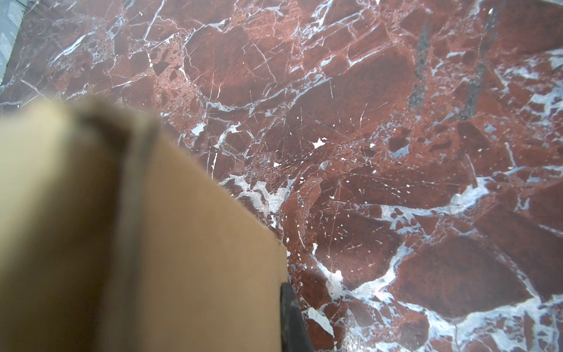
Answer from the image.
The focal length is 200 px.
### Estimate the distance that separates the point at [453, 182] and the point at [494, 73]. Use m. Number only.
0.100

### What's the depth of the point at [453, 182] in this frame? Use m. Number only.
0.172

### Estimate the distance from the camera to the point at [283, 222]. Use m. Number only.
0.206

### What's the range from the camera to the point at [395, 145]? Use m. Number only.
0.190

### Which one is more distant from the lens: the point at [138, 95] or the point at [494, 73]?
point at [138, 95]

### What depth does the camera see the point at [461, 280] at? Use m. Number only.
0.158

